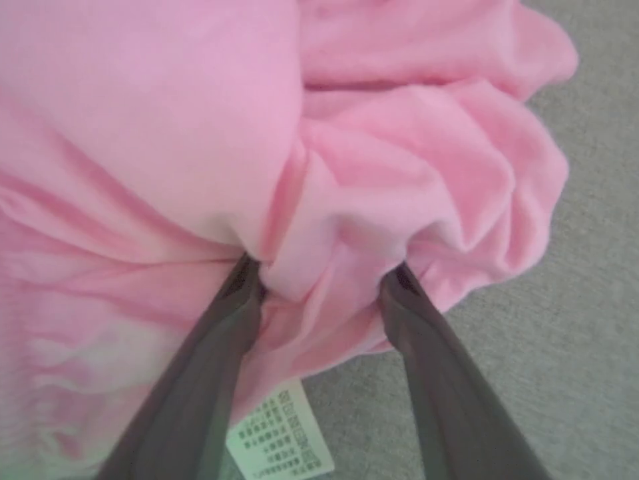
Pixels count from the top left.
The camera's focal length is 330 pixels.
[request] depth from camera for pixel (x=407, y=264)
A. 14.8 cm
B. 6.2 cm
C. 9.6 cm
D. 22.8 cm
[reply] C. 9.6 cm
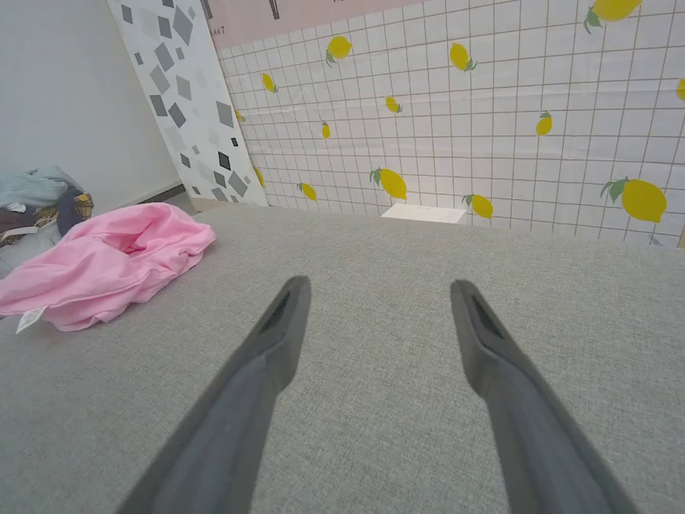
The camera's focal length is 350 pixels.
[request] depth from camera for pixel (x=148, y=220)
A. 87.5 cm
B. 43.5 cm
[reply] B. 43.5 cm
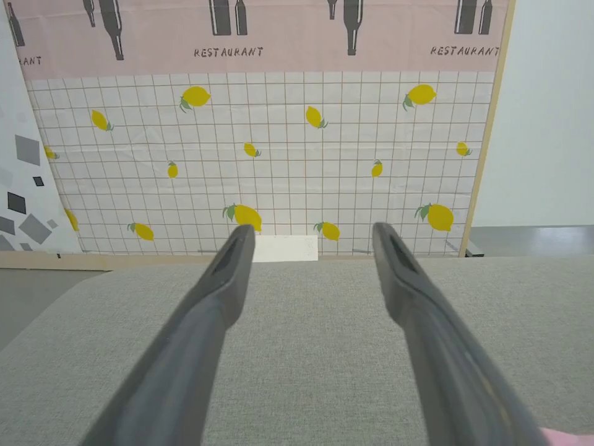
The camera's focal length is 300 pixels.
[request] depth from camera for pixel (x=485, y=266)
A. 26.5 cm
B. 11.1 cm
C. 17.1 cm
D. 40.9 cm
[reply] D. 40.9 cm
